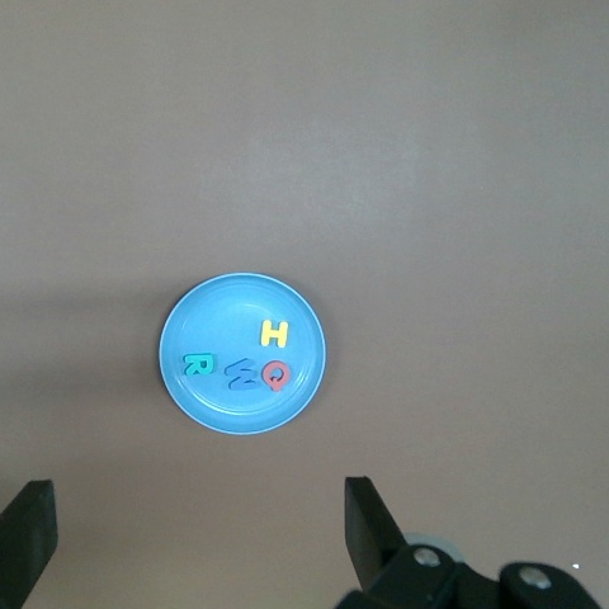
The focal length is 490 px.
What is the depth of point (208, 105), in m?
0.564
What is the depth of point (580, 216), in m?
0.582
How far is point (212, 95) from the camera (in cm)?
56.2
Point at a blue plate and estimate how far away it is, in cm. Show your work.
Position in the image: (244, 352)
Endpoints: (160, 353), (325, 353)
Apparent size = 325 - 160 = 165 px
Actual size ≈ 19.7 cm
Distance from the camera = focal length · actual size / apparent size = 490 · 19.7 / 165 = 58.5 cm
